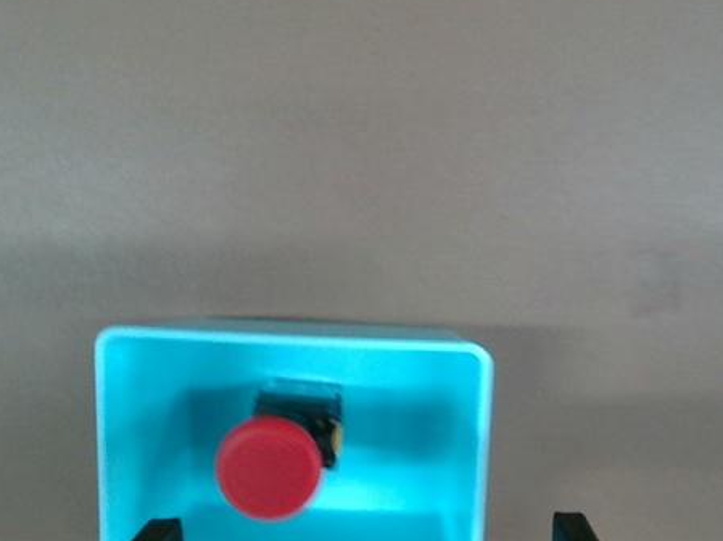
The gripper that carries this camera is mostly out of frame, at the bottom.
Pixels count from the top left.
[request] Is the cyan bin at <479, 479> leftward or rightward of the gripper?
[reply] Right
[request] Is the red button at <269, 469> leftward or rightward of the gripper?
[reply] Left
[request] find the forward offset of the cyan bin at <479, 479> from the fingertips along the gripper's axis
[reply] 6.6 centimeters
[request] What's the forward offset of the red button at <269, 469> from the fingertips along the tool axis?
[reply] 6.9 centimeters
